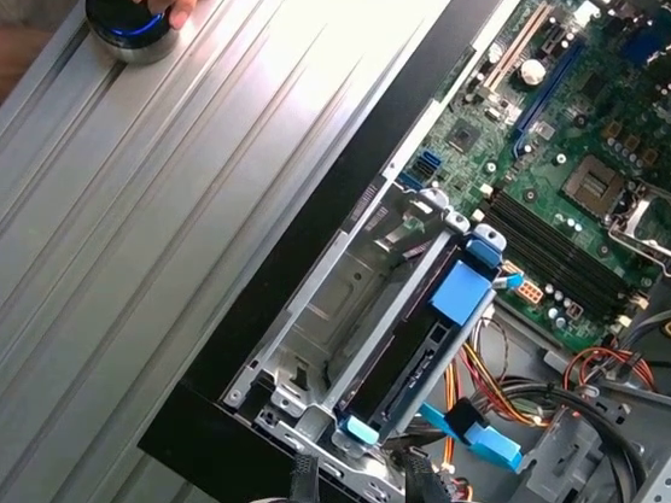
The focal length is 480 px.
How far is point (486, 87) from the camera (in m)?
0.366
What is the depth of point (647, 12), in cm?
36.4
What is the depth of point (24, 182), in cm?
37.7
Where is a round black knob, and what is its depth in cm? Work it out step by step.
Pixel: (136, 35)
Endpoints: (91, 28), (170, 28)
Apparent span = 170 - 91 = 79 px
True span ~ 6.1 cm
Depth = focal length * true span / apparent span = 480 * 6.1 / 79 = 37.1 cm
